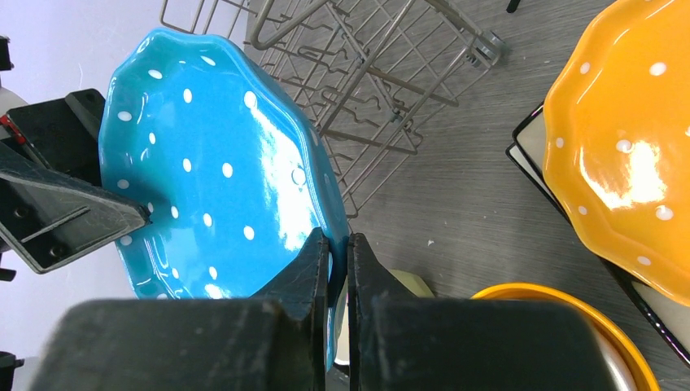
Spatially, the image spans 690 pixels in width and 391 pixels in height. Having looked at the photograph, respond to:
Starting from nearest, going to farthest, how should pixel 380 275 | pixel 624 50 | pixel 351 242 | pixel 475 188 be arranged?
pixel 380 275 → pixel 351 242 → pixel 624 50 → pixel 475 188

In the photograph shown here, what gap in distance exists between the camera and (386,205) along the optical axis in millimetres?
444

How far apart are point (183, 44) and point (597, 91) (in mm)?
246

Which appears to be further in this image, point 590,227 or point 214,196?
point 590,227

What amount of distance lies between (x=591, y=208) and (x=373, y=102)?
310mm

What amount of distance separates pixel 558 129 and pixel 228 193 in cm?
21.5

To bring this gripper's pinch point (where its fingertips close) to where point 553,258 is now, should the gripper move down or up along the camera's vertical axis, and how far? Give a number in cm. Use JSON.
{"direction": "down", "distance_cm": 3.5}

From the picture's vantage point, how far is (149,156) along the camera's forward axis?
217 millimetres

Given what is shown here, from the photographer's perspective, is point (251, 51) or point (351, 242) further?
point (251, 51)

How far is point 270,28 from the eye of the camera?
728 millimetres

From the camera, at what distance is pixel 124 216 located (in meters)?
0.207

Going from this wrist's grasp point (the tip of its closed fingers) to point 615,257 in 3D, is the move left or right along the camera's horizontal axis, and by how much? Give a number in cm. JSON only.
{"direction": "right", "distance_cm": 16.5}

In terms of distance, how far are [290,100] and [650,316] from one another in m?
0.255

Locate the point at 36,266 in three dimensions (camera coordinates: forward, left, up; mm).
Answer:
(214, 191, -43)

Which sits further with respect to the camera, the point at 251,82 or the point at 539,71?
the point at 539,71

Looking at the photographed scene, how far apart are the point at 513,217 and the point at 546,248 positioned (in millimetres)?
39

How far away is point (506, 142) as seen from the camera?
33.2 cm

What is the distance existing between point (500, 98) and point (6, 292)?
896mm

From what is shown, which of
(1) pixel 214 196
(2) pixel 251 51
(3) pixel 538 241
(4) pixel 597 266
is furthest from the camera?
(2) pixel 251 51

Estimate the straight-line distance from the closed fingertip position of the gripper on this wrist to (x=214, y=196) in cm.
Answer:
8.4

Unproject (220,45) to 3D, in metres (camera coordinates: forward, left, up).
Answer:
(0.142, 0.052, 0.061)

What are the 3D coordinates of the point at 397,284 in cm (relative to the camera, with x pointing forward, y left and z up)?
(8.9, -1.3, -2.2)

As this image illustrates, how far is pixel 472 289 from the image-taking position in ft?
1.142

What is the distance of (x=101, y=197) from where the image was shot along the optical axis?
20.0cm

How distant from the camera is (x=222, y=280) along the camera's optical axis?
0.206 metres

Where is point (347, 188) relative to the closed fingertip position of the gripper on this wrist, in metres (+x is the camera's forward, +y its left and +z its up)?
(0.344, -0.004, 0.028)

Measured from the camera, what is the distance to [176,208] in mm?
217
